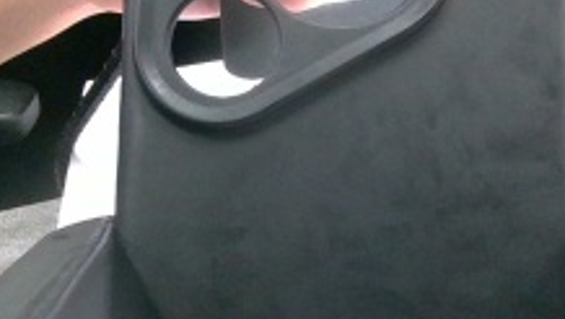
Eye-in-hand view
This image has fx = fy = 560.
Looking from the camera, how much further away is point (19, 123) than point (237, 128)?
25.5 cm.

How far back from the lens is point (317, 89)?
8.8 cm.

How far back from the lens is point (260, 283)?
8.5 cm.

